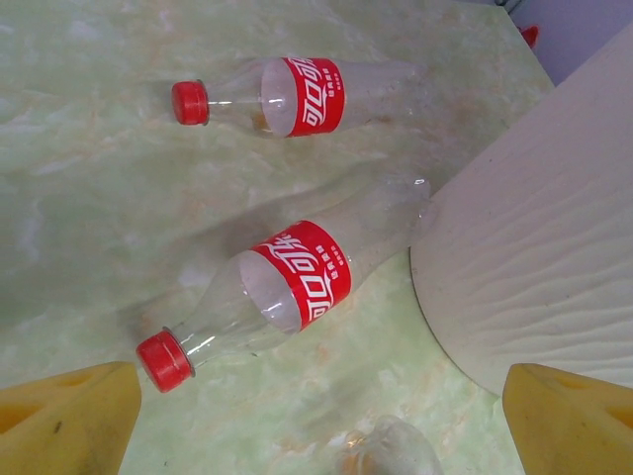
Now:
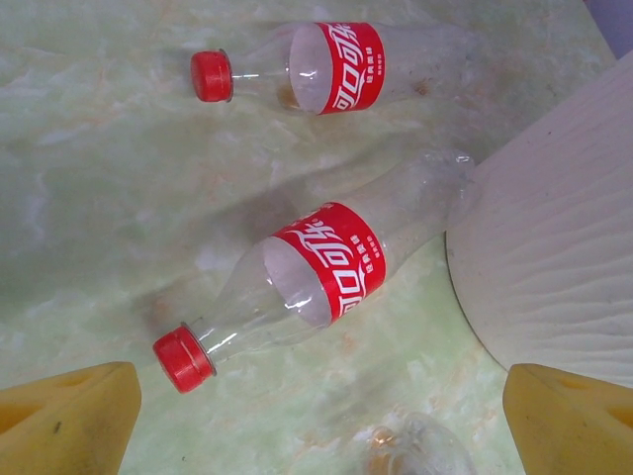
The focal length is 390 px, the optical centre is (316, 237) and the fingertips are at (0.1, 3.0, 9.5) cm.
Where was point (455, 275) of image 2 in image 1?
[419, 291]
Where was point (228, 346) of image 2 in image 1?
[207, 349]
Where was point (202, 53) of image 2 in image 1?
[181, 83]
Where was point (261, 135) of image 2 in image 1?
[239, 165]
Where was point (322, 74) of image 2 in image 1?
[289, 101]
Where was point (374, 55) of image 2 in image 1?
[334, 86]
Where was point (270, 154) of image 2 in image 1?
[247, 182]
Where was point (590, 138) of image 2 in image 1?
[522, 162]
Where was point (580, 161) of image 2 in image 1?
[515, 182]
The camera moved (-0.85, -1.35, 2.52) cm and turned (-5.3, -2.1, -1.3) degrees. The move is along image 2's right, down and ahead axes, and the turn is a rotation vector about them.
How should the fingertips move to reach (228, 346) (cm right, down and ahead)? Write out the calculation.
In image 1: (207, 349)
Lens distortion: small
Corrected for the turn = (207, 349) rotated by (5.3, 2.1, 1.3) degrees = (222, 308)
Shift in y = 308 - 346 = -38 px
Pixels from centre = 308 - 237 = 71 px
Depth = (focal length * move down - pixels from centre * move ahead) / shift = (390 * (-1.35) - 71 * 2.52) / (-38) = (-526.5 - 178.92) / (-38) = -705.42 / (-38) = 18.6 cm
Right of the camera = (x - centre x) * depth / focal length = (228 - 316) * 18.6 / 390 = -4.2 cm
Down from the camera = (y - centre y) * depth / focal length = (346 - 237) * 18.6 / 390 = 5.2 cm
Offset = (right, down, depth) - fingertips = (-4.2, 5.2, 18.6) - (0.1, 3.0, 9.5) = (-4.3, 2.2, 9.1) cm
Between the fingers? no
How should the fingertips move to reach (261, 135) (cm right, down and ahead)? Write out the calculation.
In image 1: (239, 165)
Lens distortion: small
Corrected for the turn = (239, 165) rotated by (5.3, 2.1, 1.3) degrees = (254, 126)
Shift in y = 126 - 135 = -9 px, too small to triangulate
Estimated depth: about 28.6 cm
Right of the camera = (x - centre x) * depth / focal length = (261 - 316) * 28.6 / 390 = -4.0 cm
Down from the camera = (y - centre y) * depth / focal length = (135 - 237) * 28.6 / 390 = -7.5 cm
Offset = (right, down, depth) - fingertips = (-4.0, -7.5, 28.6) - (0.1, 3.0, 9.5) = (-4.1, -10.5, 19.1) cm
Between the fingers? no
